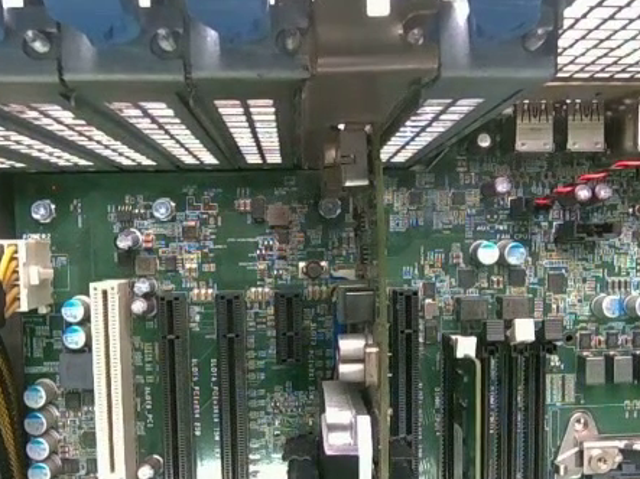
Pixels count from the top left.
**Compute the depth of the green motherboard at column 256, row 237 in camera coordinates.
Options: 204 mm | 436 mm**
204 mm

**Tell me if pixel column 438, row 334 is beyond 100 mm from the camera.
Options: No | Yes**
Yes

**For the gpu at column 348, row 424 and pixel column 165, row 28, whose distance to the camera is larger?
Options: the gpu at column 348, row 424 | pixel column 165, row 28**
the gpu at column 348, row 424

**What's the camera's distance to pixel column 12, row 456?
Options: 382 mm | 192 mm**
192 mm

